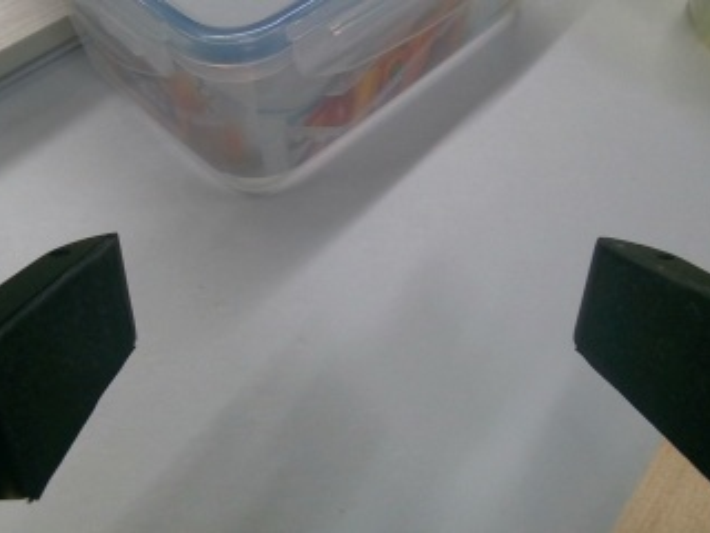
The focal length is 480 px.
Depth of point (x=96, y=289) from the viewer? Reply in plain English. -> The z-distance from the camera to point (x=96, y=289) is 7.9 cm.
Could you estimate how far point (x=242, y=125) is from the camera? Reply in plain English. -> Along the camera's viewing axis, point (x=242, y=125) is 14.8 cm out.
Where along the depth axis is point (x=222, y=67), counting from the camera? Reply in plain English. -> The z-distance from the camera to point (x=222, y=67) is 12.4 cm.
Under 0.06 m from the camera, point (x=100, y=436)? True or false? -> False
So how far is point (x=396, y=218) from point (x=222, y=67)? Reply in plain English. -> The estimated distance from point (x=222, y=67) to point (x=396, y=218) is 7.8 cm.
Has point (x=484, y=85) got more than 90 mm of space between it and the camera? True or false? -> True
